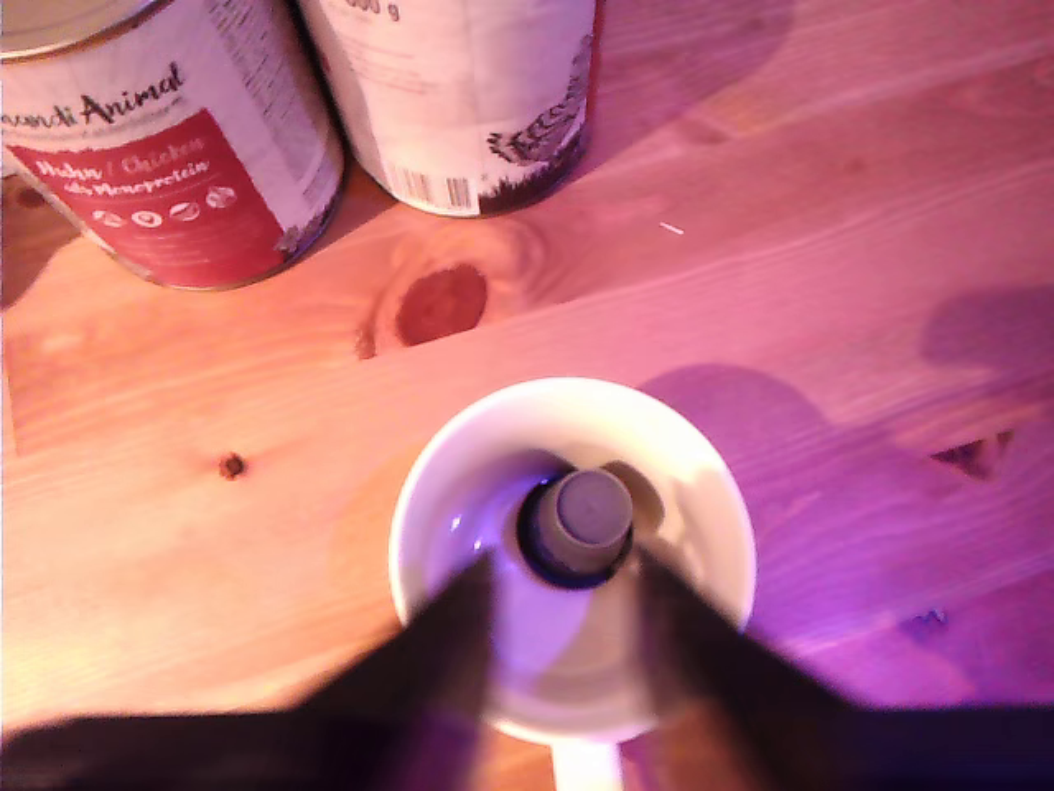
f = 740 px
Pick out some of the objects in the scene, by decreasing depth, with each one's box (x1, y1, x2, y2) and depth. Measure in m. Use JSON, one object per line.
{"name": "pet food can", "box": [300, 0, 596, 216], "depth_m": 0.228}
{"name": "pet food can", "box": [0, 0, 344, 288], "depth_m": 0.211}
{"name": "white mug", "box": [389, 377, 756, 791], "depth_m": 0.178}

